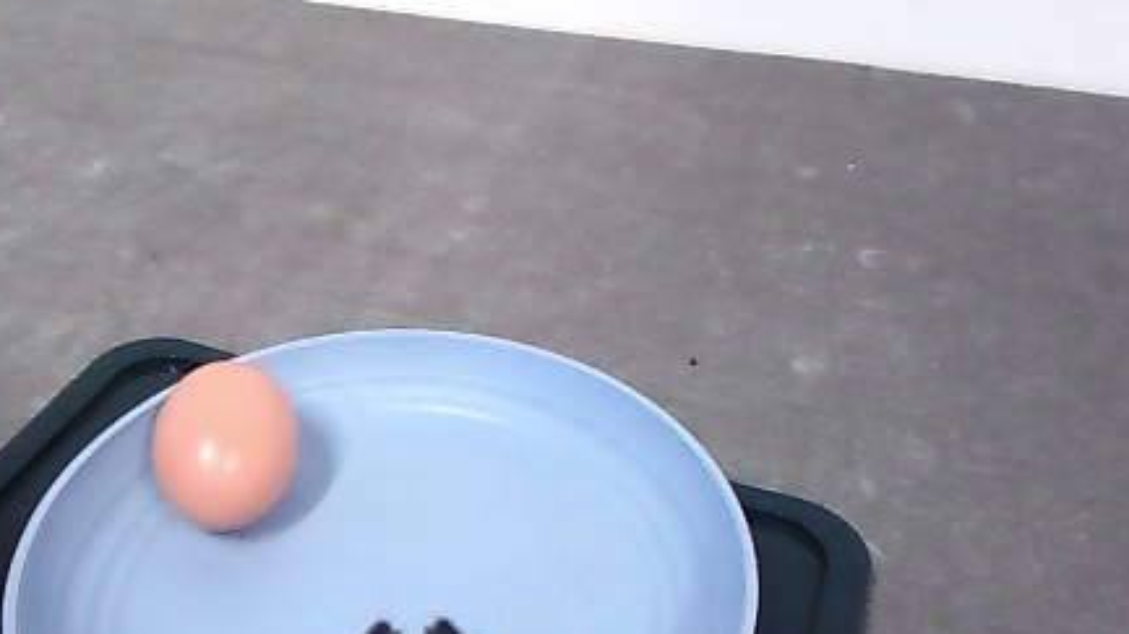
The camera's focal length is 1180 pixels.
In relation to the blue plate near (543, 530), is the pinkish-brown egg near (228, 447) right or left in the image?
Left

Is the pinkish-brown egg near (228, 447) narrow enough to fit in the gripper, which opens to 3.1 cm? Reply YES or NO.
NO

